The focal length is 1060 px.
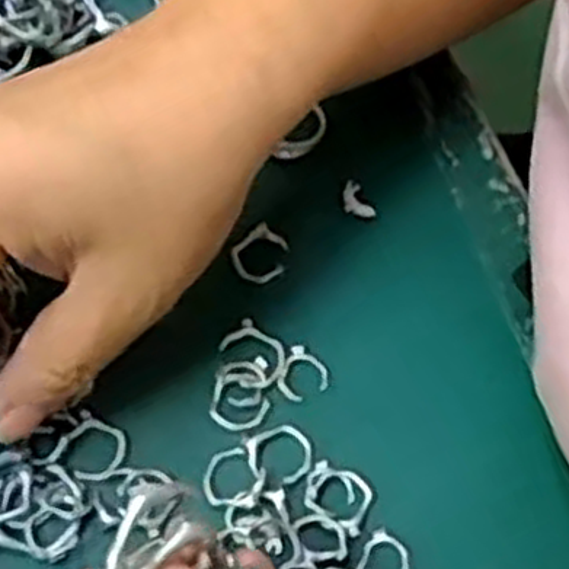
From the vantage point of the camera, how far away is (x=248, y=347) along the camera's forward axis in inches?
12.36

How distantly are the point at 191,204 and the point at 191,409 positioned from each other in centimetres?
7.2

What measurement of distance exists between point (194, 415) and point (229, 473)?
0.067ft

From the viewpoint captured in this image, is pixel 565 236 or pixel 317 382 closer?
pixel 565 236

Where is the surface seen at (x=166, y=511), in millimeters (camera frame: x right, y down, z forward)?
(-32, 63, 292)

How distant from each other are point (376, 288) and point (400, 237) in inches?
0.78

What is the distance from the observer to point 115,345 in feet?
0.893

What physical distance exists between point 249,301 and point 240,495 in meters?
0.060

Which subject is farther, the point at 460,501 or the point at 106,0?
the point at 106,0

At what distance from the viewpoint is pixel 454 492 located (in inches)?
11.50

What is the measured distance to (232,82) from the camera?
26.1cm

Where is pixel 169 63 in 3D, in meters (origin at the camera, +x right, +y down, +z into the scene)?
(-0.028, -0.054, 0.261)

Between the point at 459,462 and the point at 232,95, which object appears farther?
the point at 459,462

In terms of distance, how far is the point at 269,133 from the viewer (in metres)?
0.272

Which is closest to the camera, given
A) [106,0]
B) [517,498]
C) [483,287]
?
[517,498]

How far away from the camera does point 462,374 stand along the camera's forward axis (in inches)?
12.11

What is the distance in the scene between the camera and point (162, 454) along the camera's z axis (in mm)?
301

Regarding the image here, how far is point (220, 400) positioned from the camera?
0.307 m

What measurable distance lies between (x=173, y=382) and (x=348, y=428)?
53 millimetres

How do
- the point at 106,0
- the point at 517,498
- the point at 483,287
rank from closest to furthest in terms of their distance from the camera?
the point at 517,498
the point at 483,287
the point at 106,0

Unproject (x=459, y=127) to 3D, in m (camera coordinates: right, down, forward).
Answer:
(0.058, -0.052, 0.350)

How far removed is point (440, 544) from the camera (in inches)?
11.24

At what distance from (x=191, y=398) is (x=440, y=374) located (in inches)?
2.88
